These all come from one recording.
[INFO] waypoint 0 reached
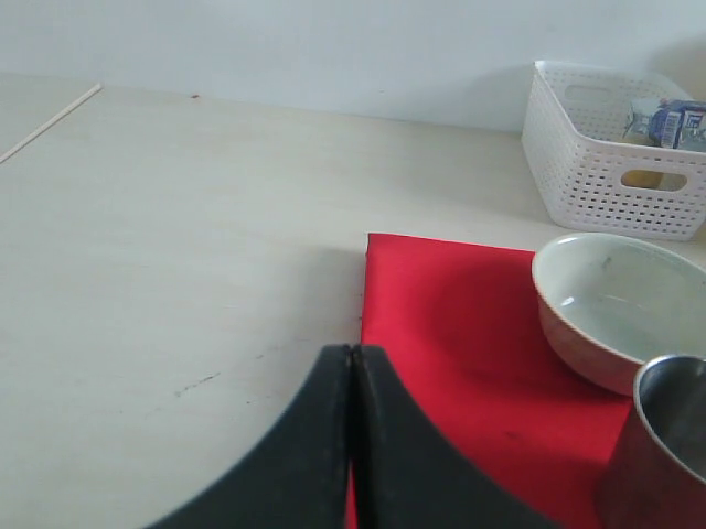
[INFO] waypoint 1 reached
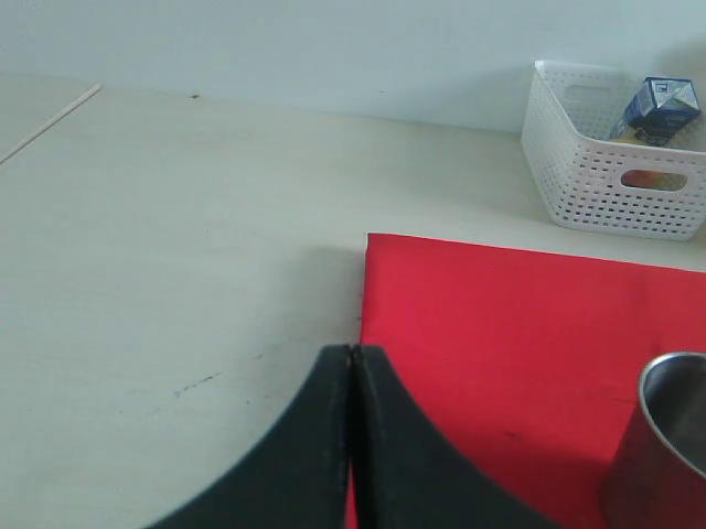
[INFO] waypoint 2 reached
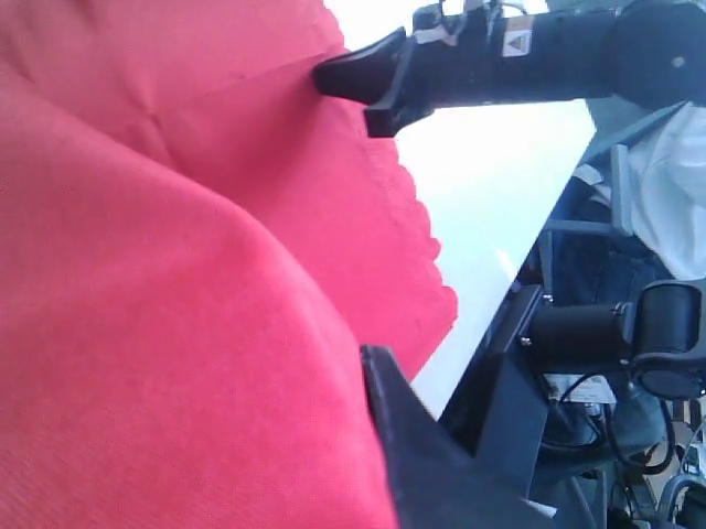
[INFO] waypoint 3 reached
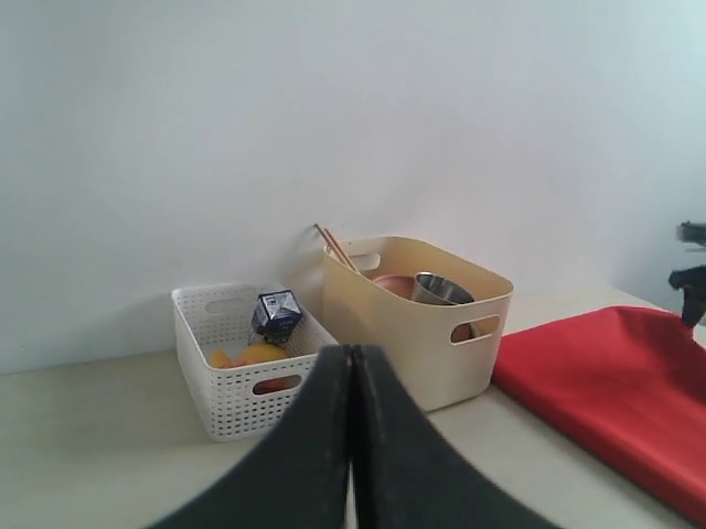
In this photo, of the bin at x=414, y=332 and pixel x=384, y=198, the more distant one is pixel x=384, y=198.
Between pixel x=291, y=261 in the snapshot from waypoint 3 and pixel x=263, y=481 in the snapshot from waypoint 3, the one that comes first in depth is pixel x=263, y=481 in the snapshot from waypoint 3.
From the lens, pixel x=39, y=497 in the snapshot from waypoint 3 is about 18.5 inches away.
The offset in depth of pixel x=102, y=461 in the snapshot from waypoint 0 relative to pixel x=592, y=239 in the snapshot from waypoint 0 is -4.2 inches.
